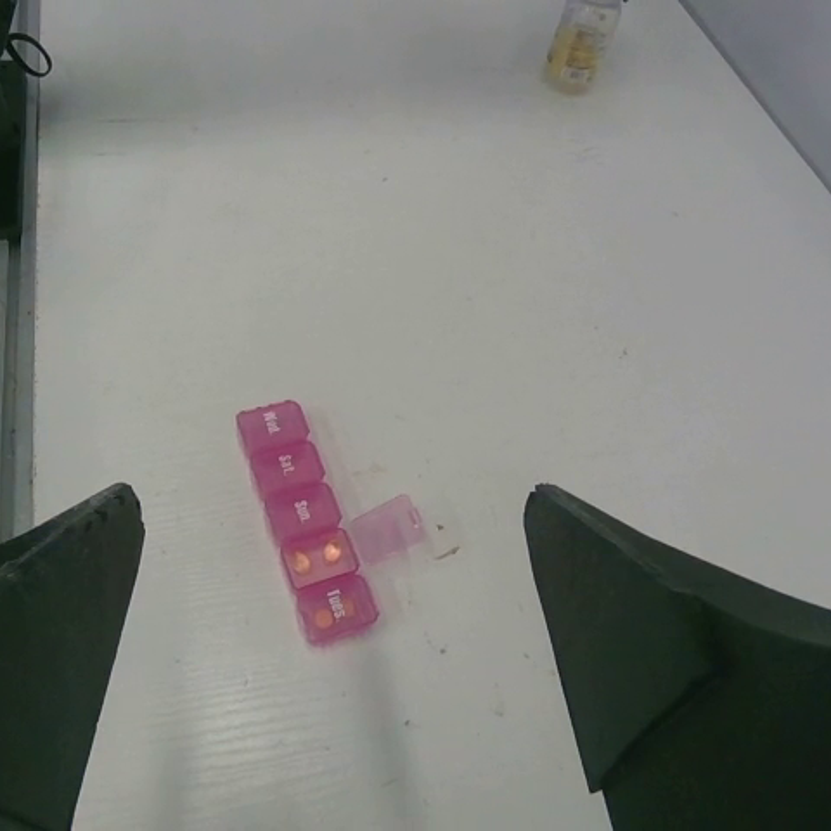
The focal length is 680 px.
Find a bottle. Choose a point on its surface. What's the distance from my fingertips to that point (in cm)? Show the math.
Where the fingertips would meet: pixel (335, 500), depth: about 14.9 cm
Bottle: pixel (587, 25), depth: about 59.9 cm
Forward = object depth - fingertip depth = 59.9 - 14.9 = 45.0 cm
Right of the fingertips: about 22.2 cm
Down from the fingertips: about -37.3 cm
Total distance = sqrt(forward^2 + right^2 + down^2) = sqrt(45.0^2 + 22.2^2 + (-37.3)^2) = 62.5 cm
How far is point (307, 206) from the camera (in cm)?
52.7
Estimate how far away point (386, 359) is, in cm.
46.4
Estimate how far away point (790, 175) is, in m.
0.633
